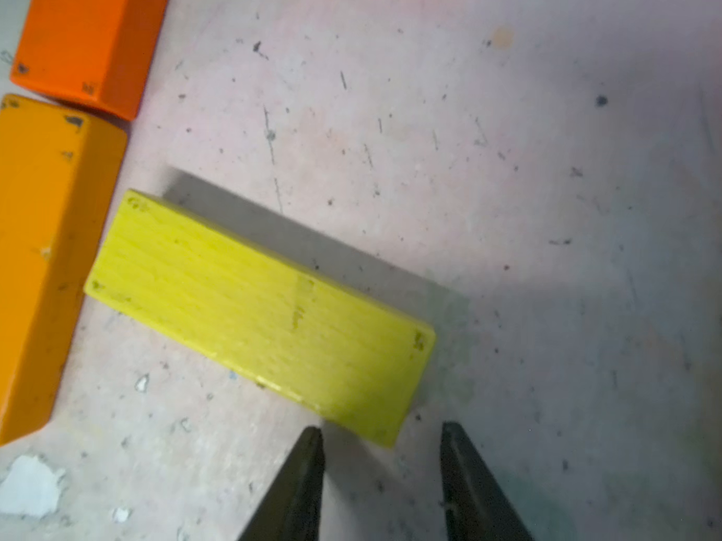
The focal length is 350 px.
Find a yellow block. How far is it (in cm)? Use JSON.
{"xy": [257, 315], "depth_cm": 8.9}
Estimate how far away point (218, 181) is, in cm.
10.6
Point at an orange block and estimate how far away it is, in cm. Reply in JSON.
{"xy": [99, 6], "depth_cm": 9.8}
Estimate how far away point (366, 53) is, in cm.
10.5
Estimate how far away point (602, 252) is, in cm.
9.6
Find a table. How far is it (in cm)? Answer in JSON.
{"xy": [572, 186], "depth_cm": 9.8}
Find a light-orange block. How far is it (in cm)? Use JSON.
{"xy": [18, 267], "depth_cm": 9.6}
